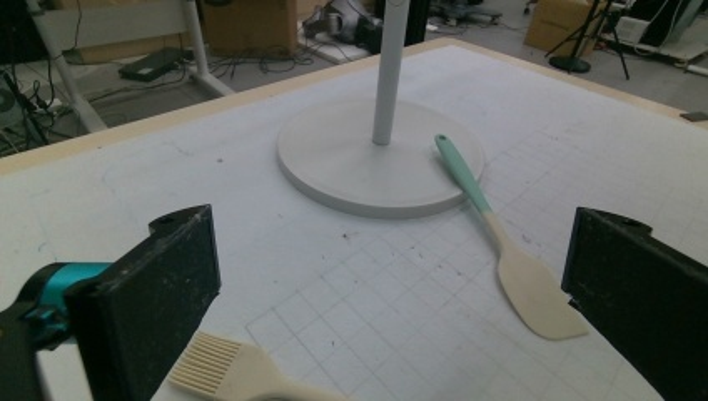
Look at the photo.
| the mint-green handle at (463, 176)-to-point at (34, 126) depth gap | 3.2 feet |
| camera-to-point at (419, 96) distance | 1.6 feet |
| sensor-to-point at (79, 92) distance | 5.0 feet |
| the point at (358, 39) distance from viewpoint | 7.5 feet |
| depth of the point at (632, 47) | 8.8 feet |
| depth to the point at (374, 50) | 7.2 feet |
